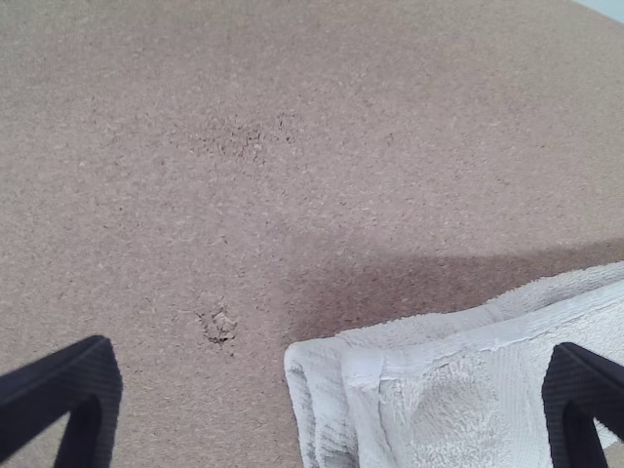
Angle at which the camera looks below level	72°
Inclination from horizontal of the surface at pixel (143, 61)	0°
